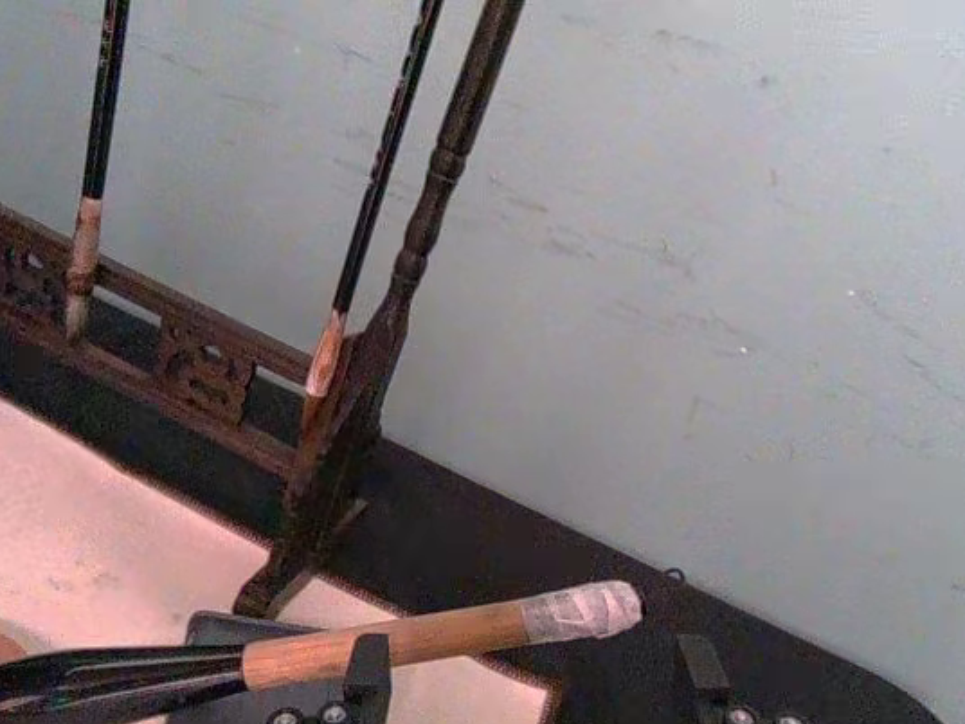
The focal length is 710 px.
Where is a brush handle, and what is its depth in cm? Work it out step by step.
Position in the image: (598, 611)
Edges: (243, 664), (640, 603)
Apparent size = √((640 - 243)² + (664 - 603)²) = 402 px
Actual size ≈ 11.4 cm
Distance from the camera = focal length × actual size / apparent size = 710 × 11.4 / 402 = 20.1 cm
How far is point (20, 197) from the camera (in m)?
0.514
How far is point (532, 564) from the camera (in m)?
0.424
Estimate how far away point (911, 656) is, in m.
0.453
